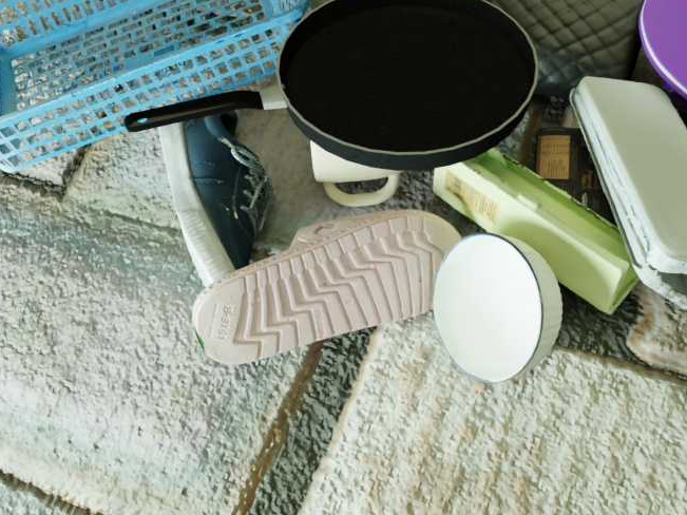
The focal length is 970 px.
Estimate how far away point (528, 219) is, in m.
0.779
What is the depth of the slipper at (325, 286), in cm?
81.9
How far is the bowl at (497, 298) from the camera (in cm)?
78.8
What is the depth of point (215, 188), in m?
0.846
